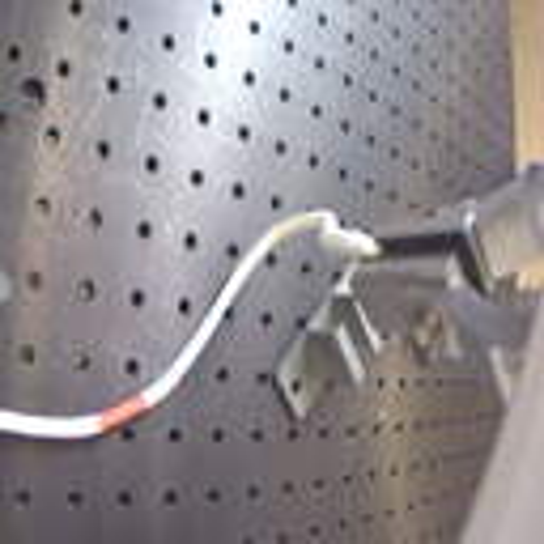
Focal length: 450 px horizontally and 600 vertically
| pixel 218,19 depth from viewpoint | 23 cm. |
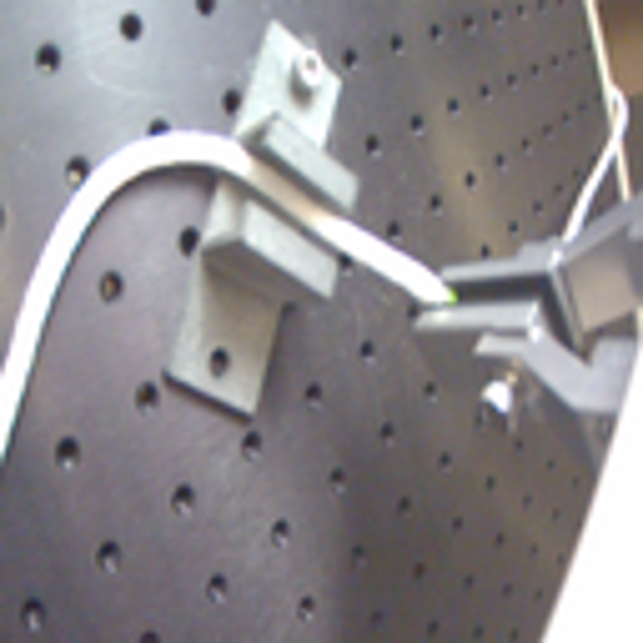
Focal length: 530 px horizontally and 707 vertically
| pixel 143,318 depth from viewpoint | 14 cm. |
